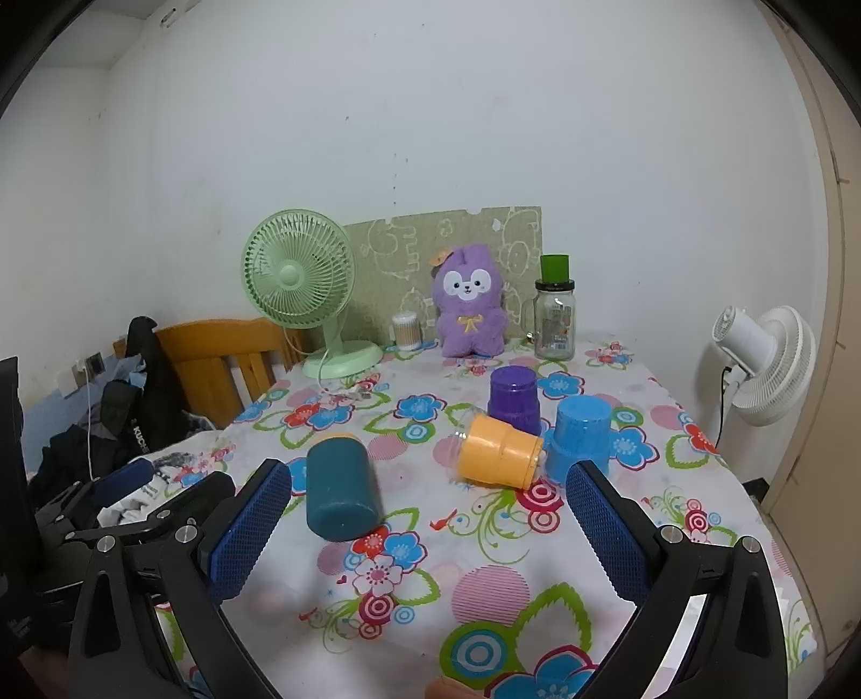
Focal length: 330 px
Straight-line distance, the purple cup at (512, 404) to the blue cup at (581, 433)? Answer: 96 mm
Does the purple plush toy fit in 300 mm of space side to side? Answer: Yes
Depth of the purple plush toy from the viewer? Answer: 614 mm
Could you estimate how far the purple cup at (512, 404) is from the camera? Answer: 350 mm
